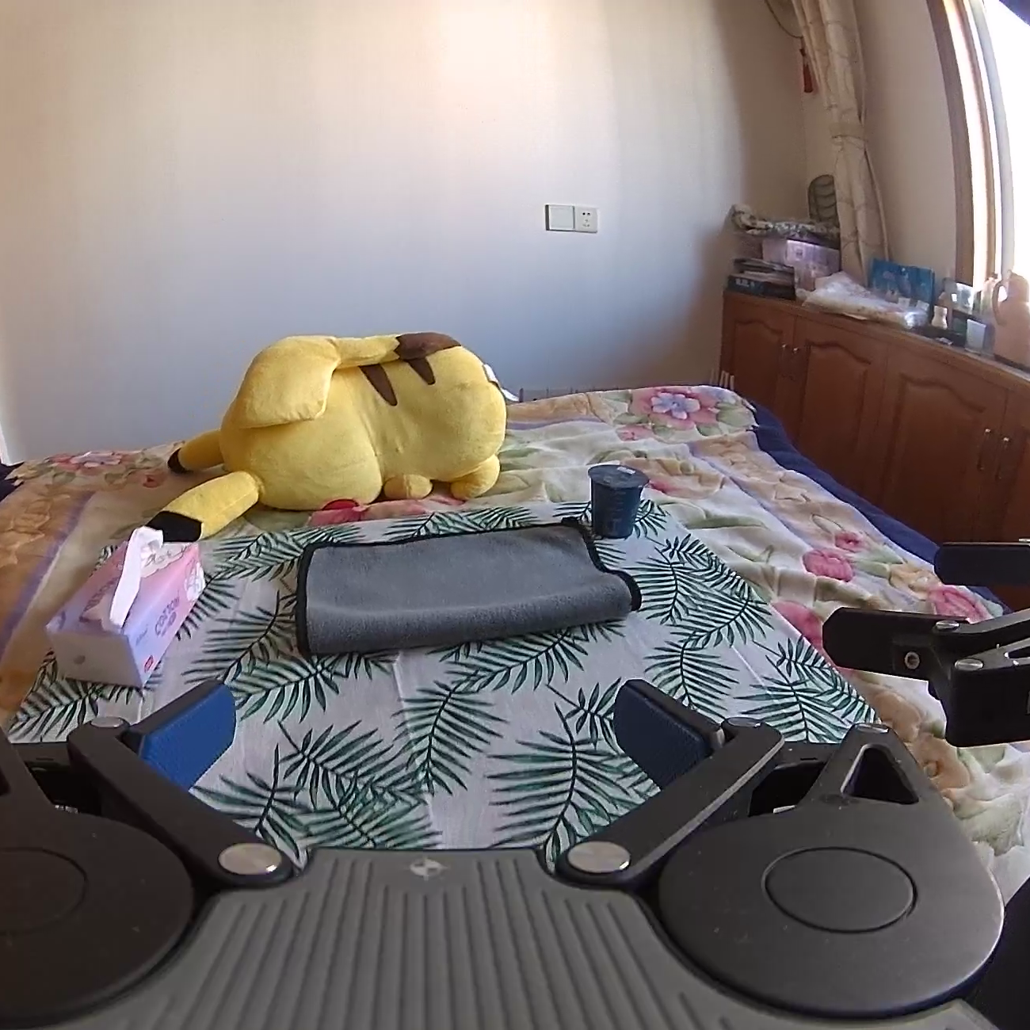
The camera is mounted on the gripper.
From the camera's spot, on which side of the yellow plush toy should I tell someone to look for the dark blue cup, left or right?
Right.
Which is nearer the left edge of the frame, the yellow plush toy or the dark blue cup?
The yellow plush toy.
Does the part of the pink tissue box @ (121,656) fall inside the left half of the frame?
Yes.
